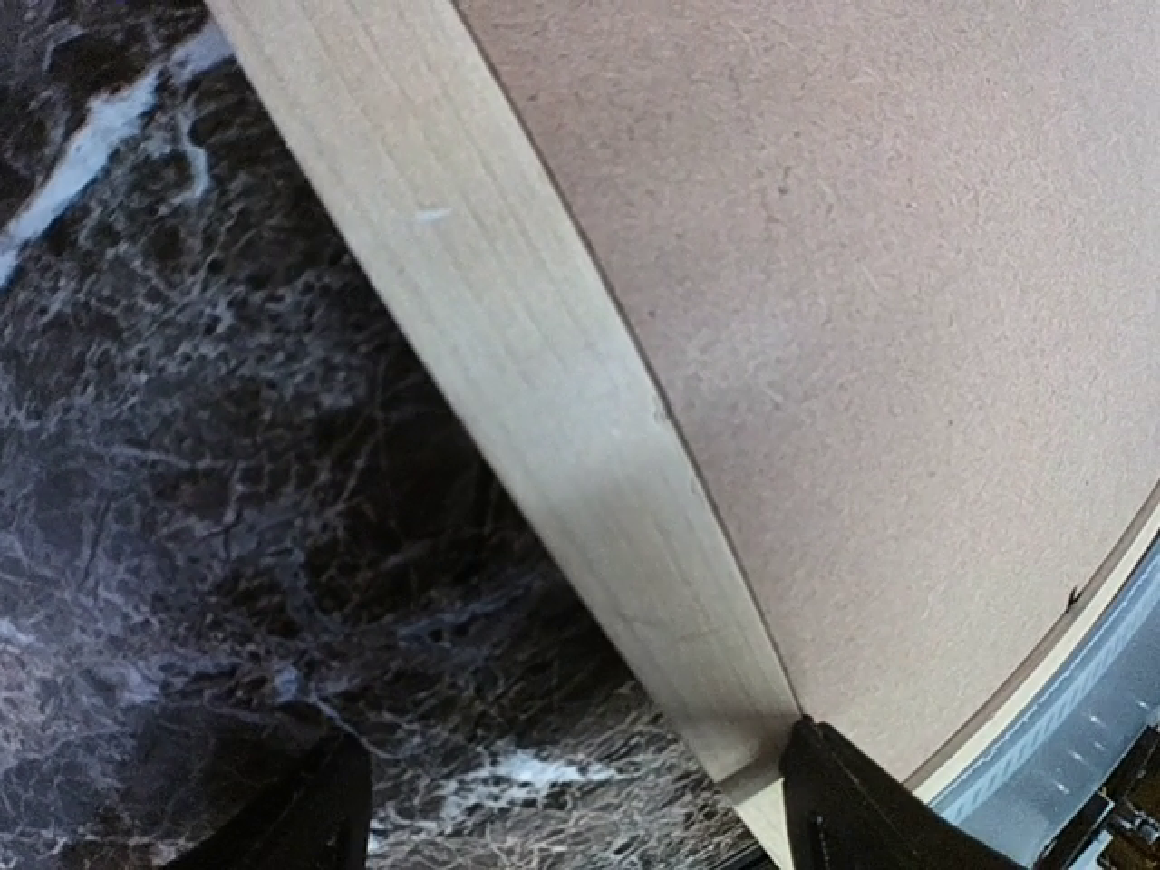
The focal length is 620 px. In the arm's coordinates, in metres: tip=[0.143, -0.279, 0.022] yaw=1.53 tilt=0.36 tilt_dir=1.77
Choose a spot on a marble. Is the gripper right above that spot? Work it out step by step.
Marble: pixel (263, 551)
Going straight down, the gripper lands at: (551, 713)
Offset right in the image ≈ -0.042 m
Offset up in the image ≈ 0.041 m
Image right, in the arm's axes = (cos(yaw), sin(yaw)) = (cos(1.53), sin(1.53)) = (0.041, 0.999)
Image up, in the arm's axes = (-sin(yaw), cos(yaw)) = (-0.999, 0.041)
Move = offset right × image right + offset up × image up = -0.042 × (0.041, 0.999) + 0.041 × (-0.999, 0.041) = (-0.043, -0.040) m
New position = tip + move = (0.143, -0.279) + (-0.043, -0.040) = (0.100, -0.319) m
Length of the move = √((-0.043)² + (-0.040)²) = 0.059 m
Lined up (within 0.02 m)? 0.059 ≥ 0.02, so no
